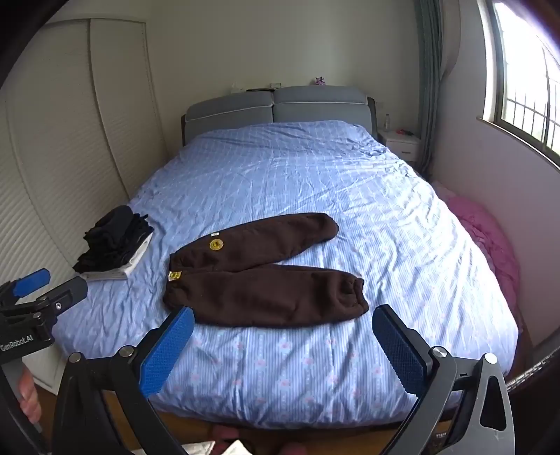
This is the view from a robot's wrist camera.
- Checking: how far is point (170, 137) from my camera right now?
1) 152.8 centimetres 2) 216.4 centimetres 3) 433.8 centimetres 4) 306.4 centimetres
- 2)
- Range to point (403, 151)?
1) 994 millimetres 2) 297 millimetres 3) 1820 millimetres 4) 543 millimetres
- 3)
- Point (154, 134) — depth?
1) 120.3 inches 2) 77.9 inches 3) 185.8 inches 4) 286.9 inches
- 2)
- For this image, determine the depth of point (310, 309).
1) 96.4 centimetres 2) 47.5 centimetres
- 2)
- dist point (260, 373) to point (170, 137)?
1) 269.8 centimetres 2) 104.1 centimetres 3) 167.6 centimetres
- 1)
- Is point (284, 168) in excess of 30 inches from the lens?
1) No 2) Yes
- 2)
